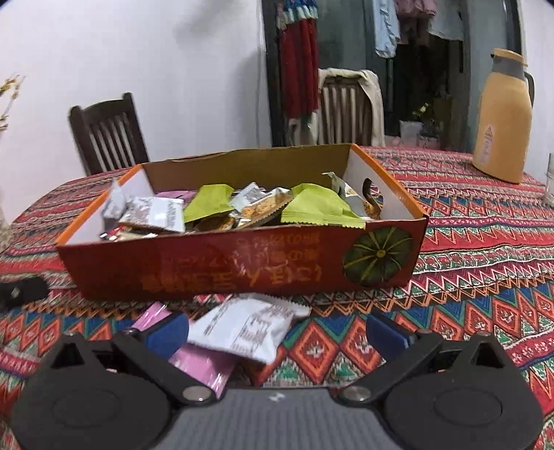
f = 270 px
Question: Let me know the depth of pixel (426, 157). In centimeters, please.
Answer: 56.0

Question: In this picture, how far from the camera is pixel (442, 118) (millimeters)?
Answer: 3069

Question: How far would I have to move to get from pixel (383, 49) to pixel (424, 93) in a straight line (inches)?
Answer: 62.3

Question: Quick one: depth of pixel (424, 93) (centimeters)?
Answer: 302.6

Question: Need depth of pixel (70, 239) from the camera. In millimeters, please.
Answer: 211

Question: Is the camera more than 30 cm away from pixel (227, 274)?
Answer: No

